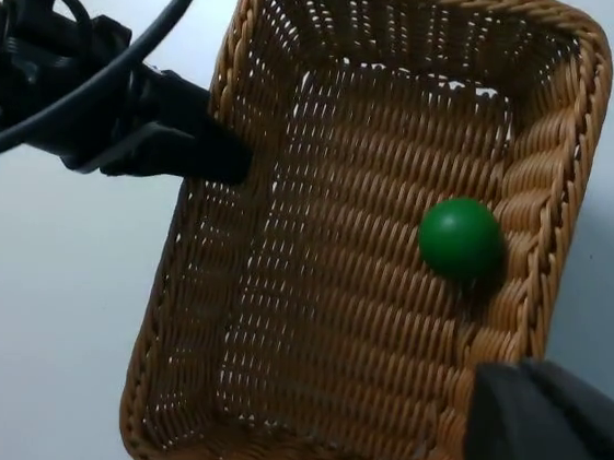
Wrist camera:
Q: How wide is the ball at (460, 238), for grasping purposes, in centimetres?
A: about 4.6 cm
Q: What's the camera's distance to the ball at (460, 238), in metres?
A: about 0.369 m
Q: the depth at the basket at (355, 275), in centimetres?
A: about 42.4 cm
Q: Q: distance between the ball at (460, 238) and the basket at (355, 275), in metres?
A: about 0.078 m
